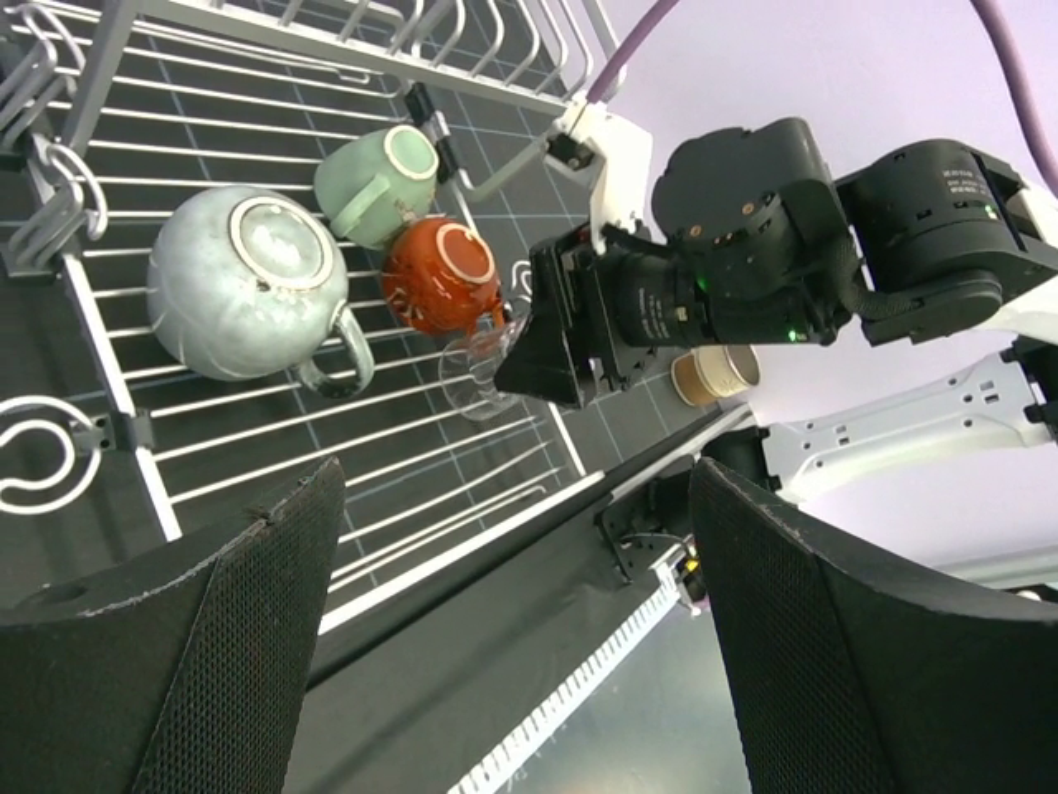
Q: How much is the width of the glossy orange-brown mug at 438,272? Tell me briefly.
A: 8.4 cm, roughly.
Q: What's the distance between the mint-green mug at 376,182 and the rack at 134,108? Tell me briefly.
A: I'd say 17.1 cm.
